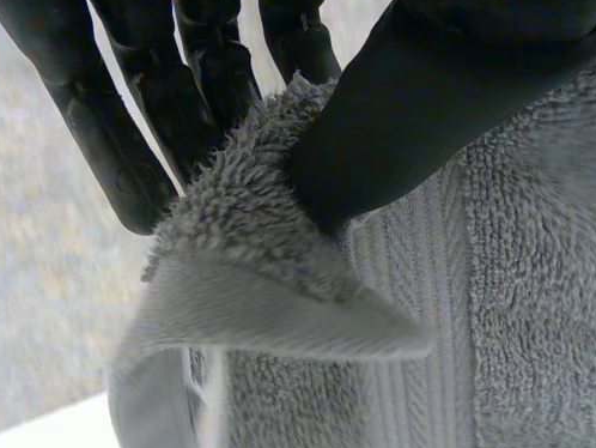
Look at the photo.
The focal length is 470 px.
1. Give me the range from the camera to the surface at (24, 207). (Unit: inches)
Approximately 20.9 inches
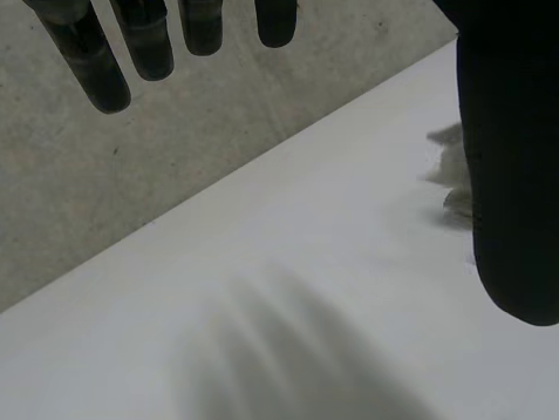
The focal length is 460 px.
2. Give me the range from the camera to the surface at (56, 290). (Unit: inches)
Approximately 22.2 inches
